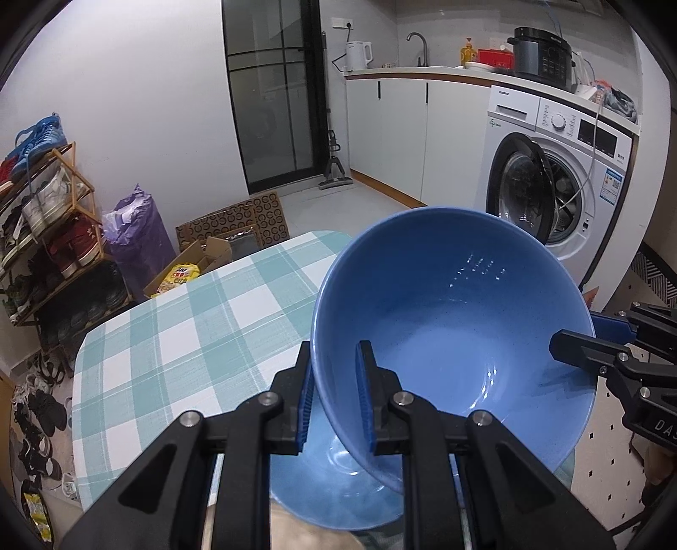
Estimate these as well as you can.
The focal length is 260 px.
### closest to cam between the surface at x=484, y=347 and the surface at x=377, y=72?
In the depth comparison of the surface at x=484, y=347 and the surface at x=377, y=72, the closer one is the surface at x=484, y=347.

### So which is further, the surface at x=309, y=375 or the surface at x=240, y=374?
Of the pair the surface at x=309, y=375 and the surface at x=240, y=374, the one farther out is the surface at x=240, y=374.

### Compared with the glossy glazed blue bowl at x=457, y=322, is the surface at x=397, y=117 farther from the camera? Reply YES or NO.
YES.

